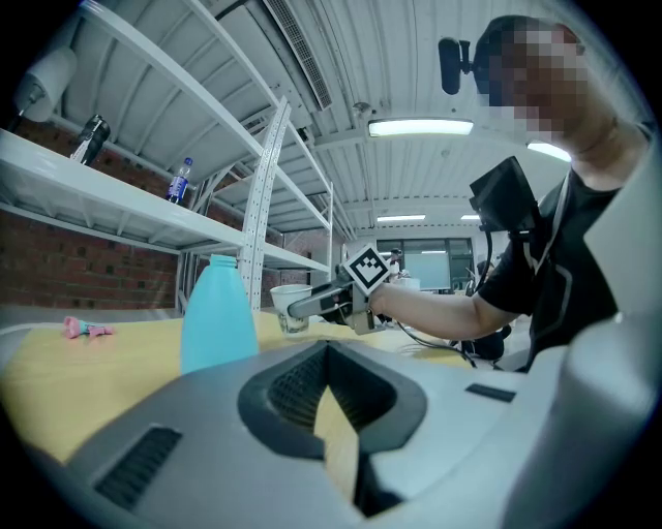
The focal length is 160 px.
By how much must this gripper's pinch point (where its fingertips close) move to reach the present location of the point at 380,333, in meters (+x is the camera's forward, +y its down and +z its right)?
(0.256, 0.121, 0.117)

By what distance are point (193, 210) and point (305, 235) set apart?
5.962 feet

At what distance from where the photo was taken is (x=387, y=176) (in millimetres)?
2580

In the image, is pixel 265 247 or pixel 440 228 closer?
pixel 265 247

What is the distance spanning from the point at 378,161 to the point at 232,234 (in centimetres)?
264.7

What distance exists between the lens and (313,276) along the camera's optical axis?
7.989 feet

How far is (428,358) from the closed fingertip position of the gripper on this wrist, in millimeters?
211

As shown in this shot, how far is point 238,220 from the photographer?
3.919 feet

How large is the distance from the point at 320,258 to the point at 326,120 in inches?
77.24

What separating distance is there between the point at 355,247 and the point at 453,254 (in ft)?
10.594

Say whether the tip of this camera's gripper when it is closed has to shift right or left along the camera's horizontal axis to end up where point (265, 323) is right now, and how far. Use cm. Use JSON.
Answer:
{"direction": "left", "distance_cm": 18.9}

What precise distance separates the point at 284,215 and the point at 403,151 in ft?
6.994

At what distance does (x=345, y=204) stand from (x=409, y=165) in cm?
172.6

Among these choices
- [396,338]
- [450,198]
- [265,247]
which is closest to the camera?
[396,338]

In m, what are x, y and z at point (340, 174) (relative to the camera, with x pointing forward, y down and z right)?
(2.631, -1.673, 0.188)

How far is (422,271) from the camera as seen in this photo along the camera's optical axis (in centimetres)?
456.9

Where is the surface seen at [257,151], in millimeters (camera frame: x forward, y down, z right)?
(549, -491, -317)

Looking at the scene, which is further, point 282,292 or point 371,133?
point 371,133

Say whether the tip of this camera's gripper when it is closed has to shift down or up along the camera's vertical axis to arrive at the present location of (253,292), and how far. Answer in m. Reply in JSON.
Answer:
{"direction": "down", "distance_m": 0.058}

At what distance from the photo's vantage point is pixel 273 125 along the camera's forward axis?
0.623 meters

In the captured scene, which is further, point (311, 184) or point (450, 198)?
point (450, 198)

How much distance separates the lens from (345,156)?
2201 millimetres

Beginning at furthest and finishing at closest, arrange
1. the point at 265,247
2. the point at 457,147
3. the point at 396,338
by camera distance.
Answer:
1. the point at 457,147
2. the point at 265,247
3. the point at 396,338

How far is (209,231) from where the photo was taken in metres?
0.384

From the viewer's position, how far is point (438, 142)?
164.2cm

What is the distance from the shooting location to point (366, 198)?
11.264 feet

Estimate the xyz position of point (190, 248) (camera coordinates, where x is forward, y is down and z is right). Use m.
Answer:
(0.630, -0.082, -0.705)
